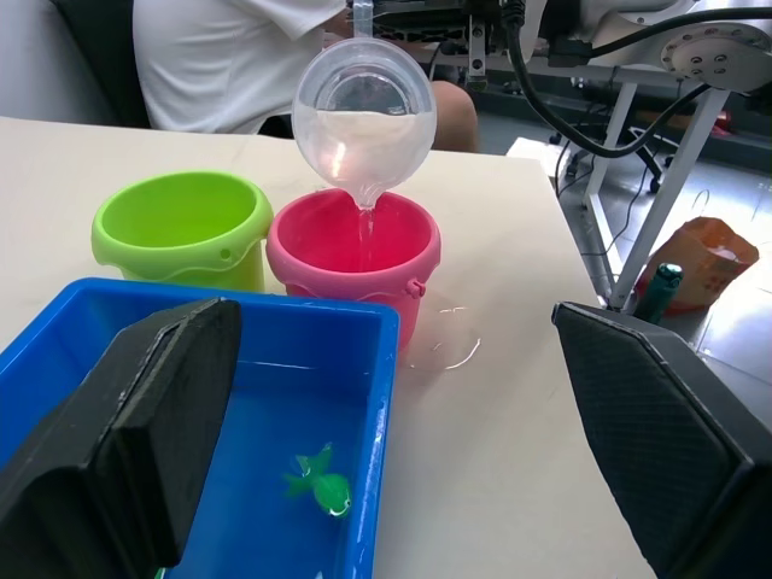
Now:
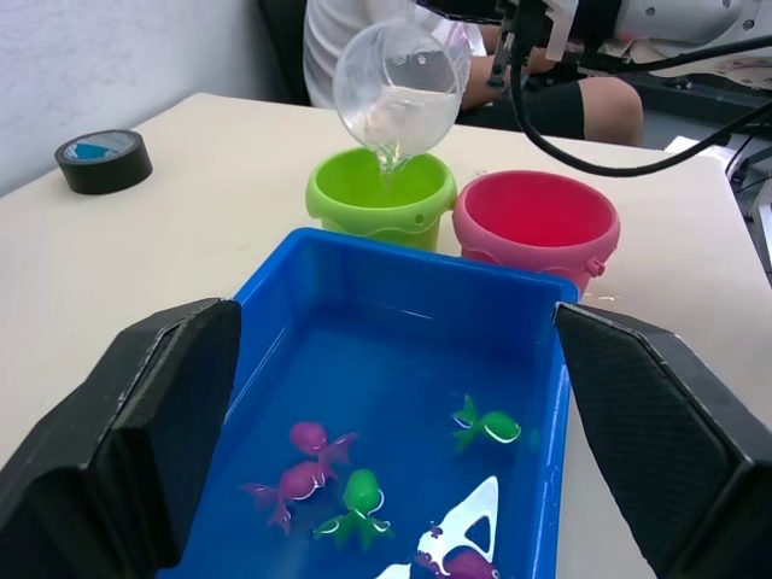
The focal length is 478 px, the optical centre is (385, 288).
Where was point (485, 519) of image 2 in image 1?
out of view
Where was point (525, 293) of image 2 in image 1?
[344, 326]
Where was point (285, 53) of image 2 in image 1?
[102, 67]
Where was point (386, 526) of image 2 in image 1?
out of view
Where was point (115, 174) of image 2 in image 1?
out of view
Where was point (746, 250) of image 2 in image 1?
[568, 247]
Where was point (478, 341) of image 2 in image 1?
[305, 383]
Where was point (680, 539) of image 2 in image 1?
on the gripper
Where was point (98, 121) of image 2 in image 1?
out of view
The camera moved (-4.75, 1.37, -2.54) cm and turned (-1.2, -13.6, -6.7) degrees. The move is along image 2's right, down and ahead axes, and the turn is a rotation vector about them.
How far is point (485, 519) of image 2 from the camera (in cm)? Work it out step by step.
Same point in image 1: out of view, so can't triangulate
Depth by eye ~ 24.0 cm
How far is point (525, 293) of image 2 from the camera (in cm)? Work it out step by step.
Same point in image 1: (344, 326)
Lens distortion: small
Corrected for the turn = (344, 326) rotated by (1.2, 13.6, 6.7) degrees = (454, 318)
Parallax in x = 454 - 525 = -71 px
Pixels from centre = 454 - 385 = 69 px
Depth = (focal length * move right - pixels from centre * move ahead) / parallax = (478 * (-4.75) - 69 * (-2.54)) / (-71) = (-2270.5 - (-175.26)) / (-71) = -2095.24 / (-71) = 29.5 cm
